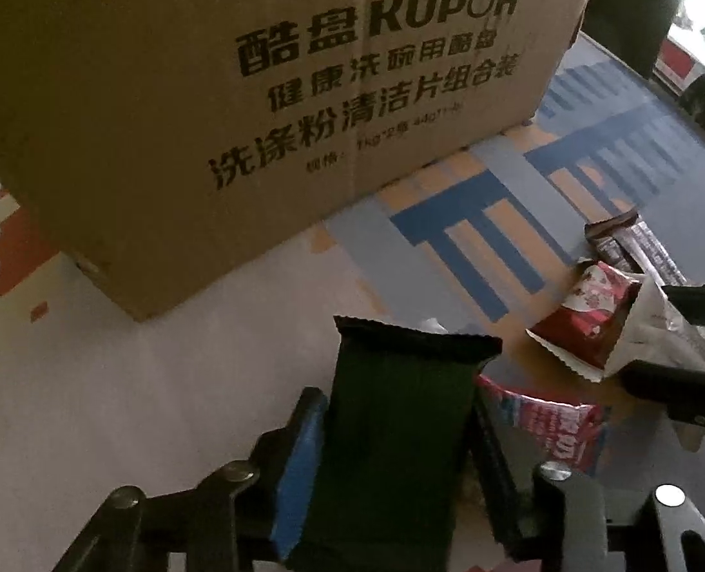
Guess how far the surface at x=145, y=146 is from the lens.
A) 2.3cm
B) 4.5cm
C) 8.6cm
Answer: C)
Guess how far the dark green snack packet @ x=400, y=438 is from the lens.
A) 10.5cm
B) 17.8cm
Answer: A)
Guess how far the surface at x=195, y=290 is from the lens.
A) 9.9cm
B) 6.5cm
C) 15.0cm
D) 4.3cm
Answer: C)
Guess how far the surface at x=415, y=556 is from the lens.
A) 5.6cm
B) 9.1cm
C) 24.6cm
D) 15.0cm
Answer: B)
